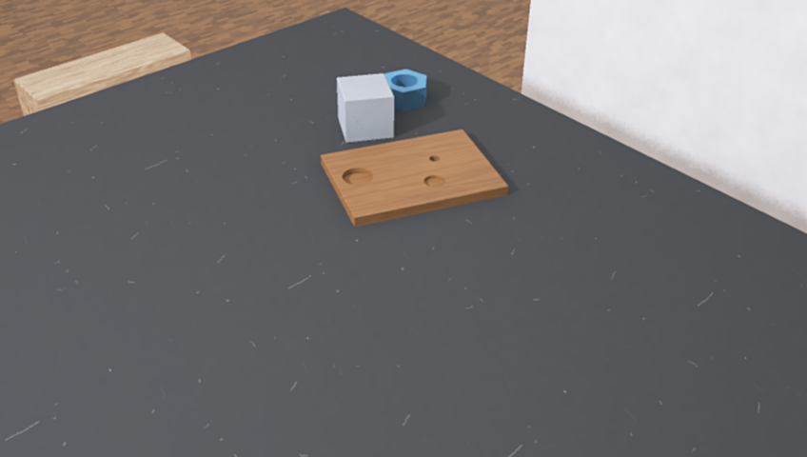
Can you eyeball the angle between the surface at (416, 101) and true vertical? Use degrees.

0

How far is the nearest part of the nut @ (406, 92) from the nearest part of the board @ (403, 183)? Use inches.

2

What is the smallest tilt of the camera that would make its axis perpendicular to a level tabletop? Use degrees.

53

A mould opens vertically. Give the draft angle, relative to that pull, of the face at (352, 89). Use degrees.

90

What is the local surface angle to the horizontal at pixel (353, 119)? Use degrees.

90

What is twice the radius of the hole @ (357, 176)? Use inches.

1

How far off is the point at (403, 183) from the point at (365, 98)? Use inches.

3

